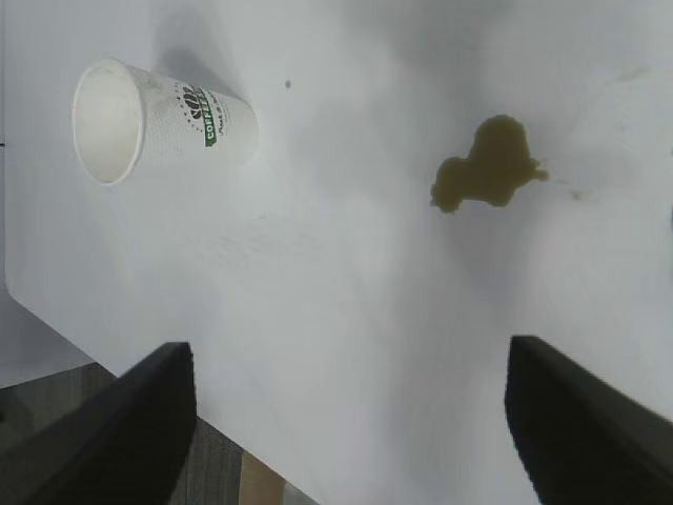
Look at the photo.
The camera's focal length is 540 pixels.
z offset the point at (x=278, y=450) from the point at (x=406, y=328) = 77 mm
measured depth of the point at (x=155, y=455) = 99 mm
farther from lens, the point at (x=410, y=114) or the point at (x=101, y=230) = the point at (x=101, y=230)
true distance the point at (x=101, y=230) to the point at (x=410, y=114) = 391 mm
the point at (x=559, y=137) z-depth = 290 mm
